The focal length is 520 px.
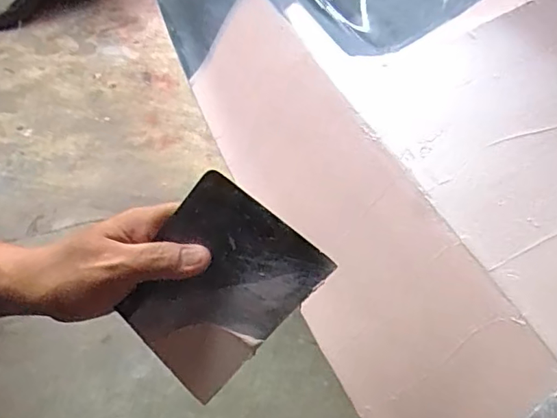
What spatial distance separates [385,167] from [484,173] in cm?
8.3

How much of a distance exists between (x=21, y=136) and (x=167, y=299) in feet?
7.511

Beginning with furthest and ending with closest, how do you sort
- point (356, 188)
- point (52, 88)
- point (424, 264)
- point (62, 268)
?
point (52, 88) > point (356, 188) > point (424, 264) > point (62, 268)

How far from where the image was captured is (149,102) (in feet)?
8.713

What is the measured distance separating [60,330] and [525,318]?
154.9 centimetres

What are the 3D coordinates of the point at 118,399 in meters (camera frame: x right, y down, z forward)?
(-0.458, 0.543, 1.522)

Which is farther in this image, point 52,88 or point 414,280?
point 52,88

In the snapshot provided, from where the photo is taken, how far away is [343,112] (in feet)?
1.598

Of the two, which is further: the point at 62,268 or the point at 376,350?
the point at 376,350

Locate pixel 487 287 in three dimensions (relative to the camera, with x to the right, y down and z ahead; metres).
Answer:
(0.151, 0.057, 0.381)

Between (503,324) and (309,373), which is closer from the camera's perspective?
(503,324)

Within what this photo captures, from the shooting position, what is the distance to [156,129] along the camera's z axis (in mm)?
2501

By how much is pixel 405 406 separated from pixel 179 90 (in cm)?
262.4

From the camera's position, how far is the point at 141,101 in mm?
2651

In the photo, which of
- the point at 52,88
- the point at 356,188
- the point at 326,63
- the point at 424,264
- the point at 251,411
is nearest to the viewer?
the point at 424,264

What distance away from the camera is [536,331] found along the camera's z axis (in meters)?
0.357

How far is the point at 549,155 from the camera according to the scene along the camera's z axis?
1.254 ft

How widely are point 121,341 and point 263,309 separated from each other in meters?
1.417

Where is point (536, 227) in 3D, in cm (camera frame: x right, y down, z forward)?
(18.5, 1.3, 37.4)

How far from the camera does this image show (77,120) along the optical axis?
250.1 cm

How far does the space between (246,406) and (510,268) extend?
4.333 ft

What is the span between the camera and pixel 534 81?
1.296 feet

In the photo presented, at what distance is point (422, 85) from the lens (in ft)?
1.485
